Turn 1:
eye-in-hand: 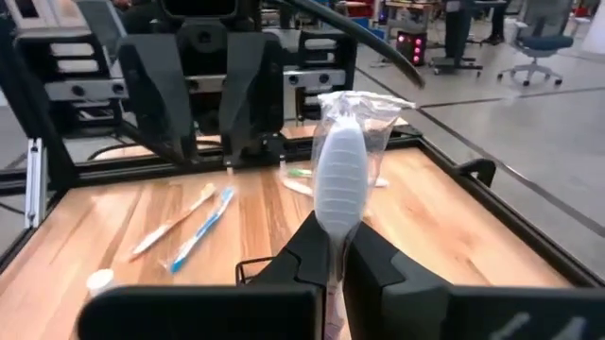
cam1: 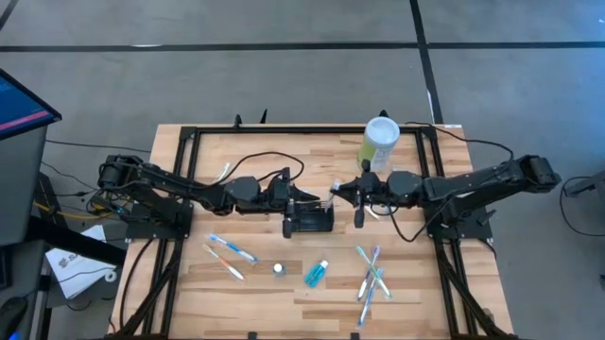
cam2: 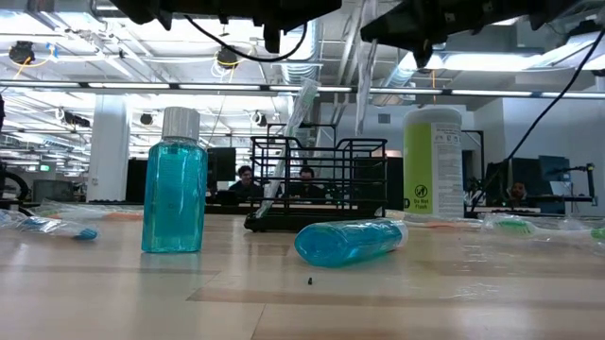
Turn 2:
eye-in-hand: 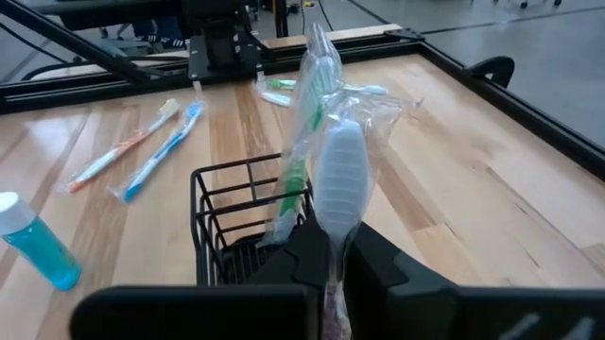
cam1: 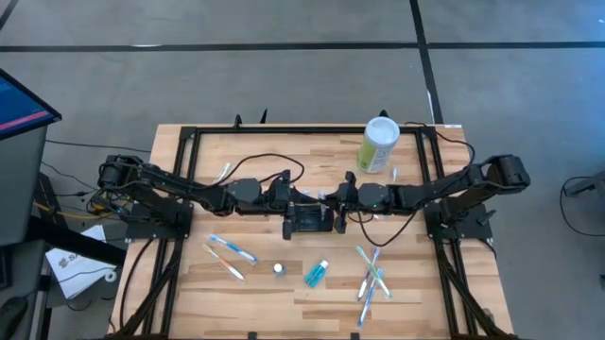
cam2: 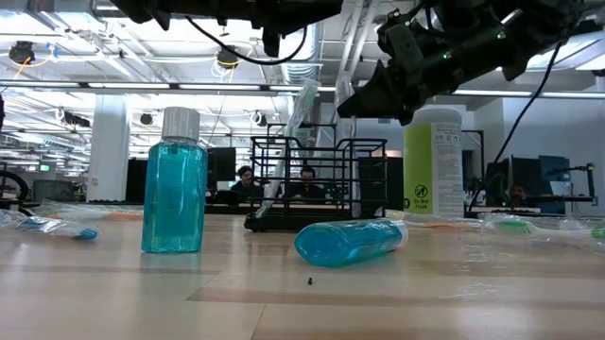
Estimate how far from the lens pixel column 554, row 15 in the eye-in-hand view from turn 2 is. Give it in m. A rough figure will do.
3.4 meters
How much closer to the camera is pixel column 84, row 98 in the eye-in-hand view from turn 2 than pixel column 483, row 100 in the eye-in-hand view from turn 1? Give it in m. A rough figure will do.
3.1 meters
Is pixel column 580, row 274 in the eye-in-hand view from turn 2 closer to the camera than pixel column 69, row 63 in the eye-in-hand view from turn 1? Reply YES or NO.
NO
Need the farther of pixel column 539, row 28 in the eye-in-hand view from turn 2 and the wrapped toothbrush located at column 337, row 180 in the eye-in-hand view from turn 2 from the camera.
pixel column 539, row 28 in the eye-in-hand view from turn 2
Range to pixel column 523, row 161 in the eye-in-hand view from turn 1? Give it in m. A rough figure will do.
2.4 meters
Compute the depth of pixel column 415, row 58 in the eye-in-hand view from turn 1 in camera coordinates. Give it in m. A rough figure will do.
4.7 meters
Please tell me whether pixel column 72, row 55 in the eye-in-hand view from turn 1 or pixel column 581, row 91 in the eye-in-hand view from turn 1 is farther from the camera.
pixel column 581, row 91 in the eye-in-hand view from turn 1
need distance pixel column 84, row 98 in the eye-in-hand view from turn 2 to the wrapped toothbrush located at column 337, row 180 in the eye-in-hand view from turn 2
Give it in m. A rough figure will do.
0.6 meters
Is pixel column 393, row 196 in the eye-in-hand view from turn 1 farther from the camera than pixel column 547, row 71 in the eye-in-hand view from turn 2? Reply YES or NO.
NO
